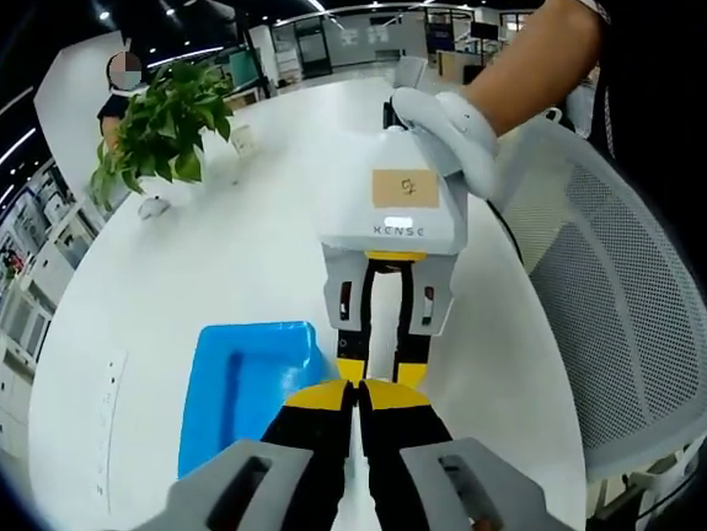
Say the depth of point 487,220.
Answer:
about 13 in
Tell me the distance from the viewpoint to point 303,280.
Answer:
about 12 in
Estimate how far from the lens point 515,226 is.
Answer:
about 14 in
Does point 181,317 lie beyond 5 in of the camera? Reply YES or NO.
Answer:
YES
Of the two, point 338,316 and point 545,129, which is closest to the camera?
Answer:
point 338,316
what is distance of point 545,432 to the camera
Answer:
about 6 in
